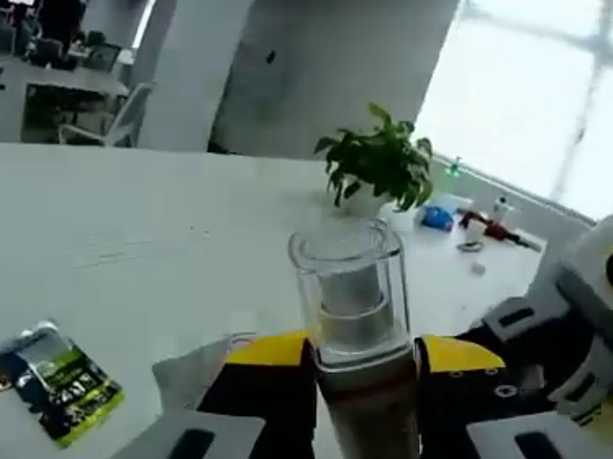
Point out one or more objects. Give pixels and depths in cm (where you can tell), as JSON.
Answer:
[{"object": "white table", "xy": [82, 245], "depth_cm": 54.1}, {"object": "clear-capped bottle", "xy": [358, 351]}, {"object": "small packet", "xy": [46, 377]}]

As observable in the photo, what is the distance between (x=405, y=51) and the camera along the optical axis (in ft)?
7.969

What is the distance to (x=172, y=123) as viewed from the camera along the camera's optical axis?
2.800m

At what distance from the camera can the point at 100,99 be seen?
2710 millimetres

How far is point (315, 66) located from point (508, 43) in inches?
69.28

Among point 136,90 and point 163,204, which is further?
point 136,90

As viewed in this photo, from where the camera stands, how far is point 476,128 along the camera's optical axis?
2200mm

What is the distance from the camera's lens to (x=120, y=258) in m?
0.556

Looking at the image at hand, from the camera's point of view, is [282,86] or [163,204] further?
[282,86]

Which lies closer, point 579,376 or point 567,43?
point 579,376

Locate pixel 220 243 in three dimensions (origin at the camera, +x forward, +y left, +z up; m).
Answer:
(0.723, 0.183, -0.032)

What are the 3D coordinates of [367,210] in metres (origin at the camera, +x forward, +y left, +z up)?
(1.091, -0.195, 0.059)

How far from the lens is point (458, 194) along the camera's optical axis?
7.601 ft

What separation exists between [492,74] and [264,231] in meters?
2.168

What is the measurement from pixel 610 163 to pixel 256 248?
2252 millimetres

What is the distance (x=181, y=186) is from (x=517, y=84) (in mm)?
2256

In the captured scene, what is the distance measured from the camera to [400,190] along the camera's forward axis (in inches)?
41.41

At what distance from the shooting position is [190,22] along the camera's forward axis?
2395 mm
